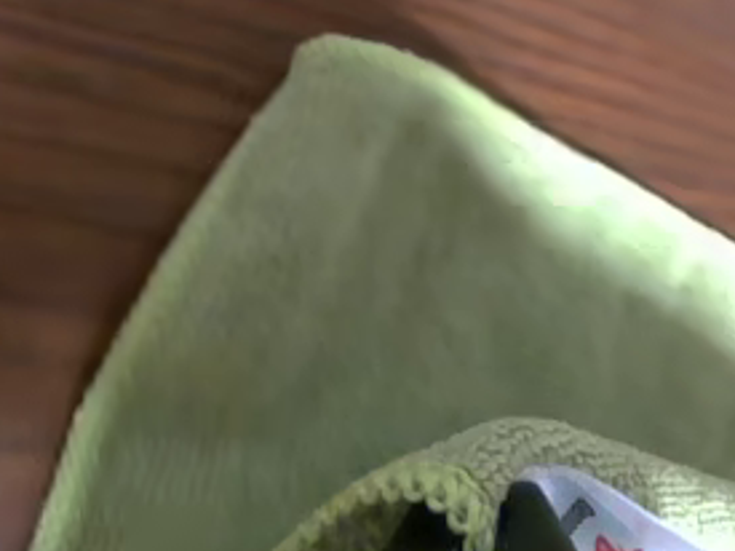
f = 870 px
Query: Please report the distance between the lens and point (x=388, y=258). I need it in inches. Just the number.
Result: 6.5
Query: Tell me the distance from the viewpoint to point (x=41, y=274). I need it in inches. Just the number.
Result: 5.4
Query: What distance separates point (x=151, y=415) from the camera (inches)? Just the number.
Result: 5.7
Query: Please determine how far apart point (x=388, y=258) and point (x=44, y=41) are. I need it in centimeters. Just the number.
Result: 6.9
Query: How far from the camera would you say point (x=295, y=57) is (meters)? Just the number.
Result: 0.156
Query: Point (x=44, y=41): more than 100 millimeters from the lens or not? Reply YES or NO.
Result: YES
